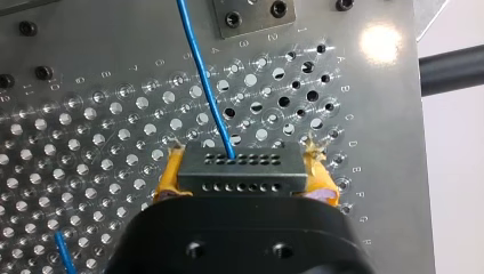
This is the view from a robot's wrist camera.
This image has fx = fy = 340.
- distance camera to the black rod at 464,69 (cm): 26
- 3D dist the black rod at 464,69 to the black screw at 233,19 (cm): 18
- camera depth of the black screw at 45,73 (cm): 24
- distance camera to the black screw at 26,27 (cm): 24
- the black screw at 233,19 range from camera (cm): 23
